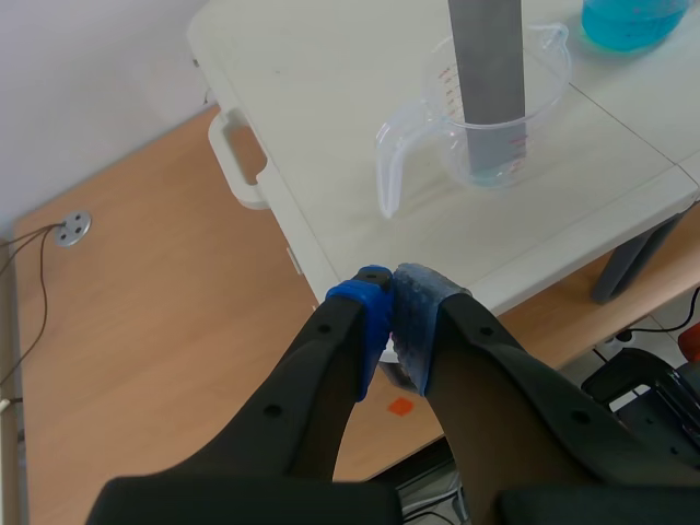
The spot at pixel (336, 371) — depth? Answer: Close to 85 millimetres.
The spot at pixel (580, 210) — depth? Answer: Close to 309 millimetres.
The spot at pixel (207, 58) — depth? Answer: Close to 497 millimetres.
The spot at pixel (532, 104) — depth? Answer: Close to 305 millimetres.
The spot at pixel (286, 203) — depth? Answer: Close to 374 millimetres.
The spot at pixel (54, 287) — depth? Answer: Close to 697 millimetres.
